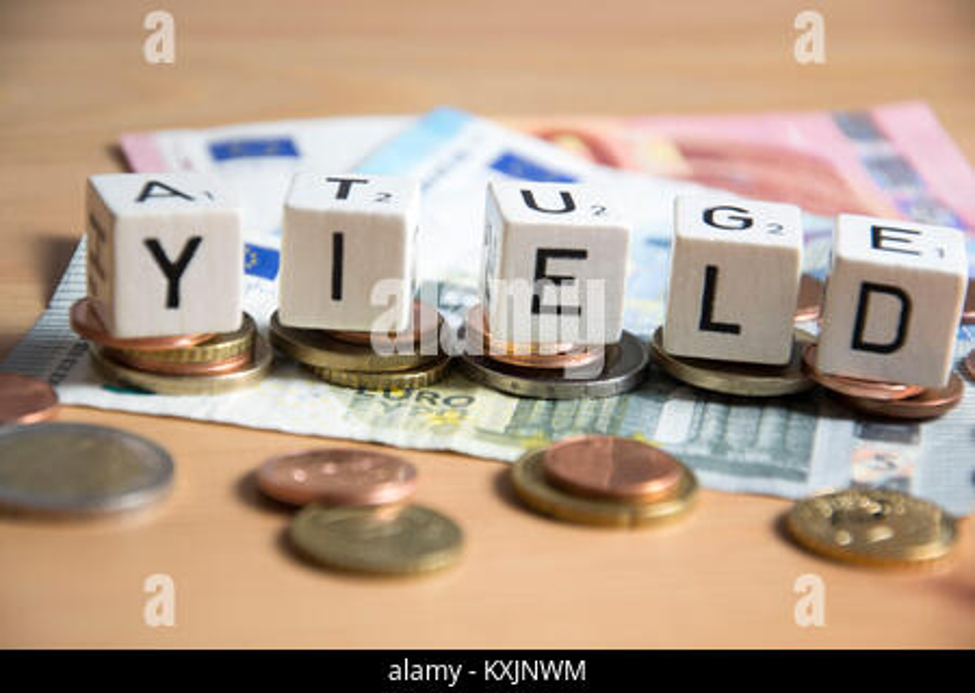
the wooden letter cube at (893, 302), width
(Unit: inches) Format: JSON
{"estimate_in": 0.7}
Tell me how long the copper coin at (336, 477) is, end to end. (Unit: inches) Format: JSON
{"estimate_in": 0.8}
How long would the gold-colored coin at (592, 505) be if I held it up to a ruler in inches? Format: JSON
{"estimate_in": 0.9}
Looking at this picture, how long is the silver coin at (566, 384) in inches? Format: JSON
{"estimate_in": 1.0}
